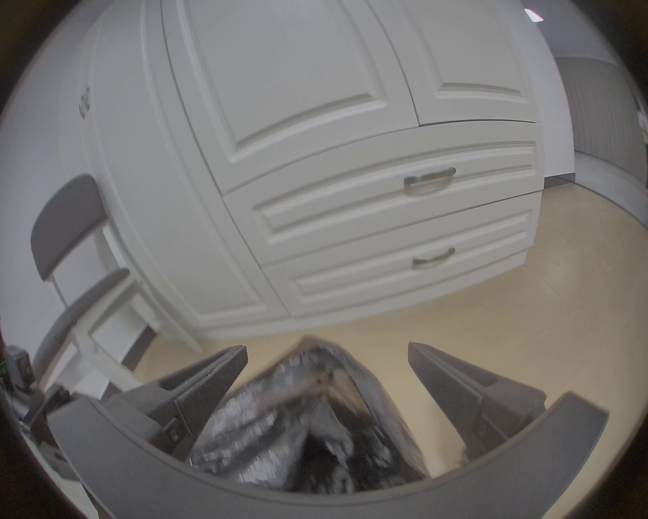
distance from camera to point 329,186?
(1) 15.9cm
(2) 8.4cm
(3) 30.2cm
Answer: (3) 30.2cm
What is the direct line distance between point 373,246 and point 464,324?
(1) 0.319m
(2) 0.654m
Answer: (1) 0.319m
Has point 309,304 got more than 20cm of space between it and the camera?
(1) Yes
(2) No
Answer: (1) Yes
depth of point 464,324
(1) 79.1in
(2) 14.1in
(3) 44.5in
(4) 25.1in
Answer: (2) 14.1in
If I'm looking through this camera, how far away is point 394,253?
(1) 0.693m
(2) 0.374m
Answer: (2) 0.374m
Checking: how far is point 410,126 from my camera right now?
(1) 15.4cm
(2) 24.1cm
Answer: (2) 24.1cm
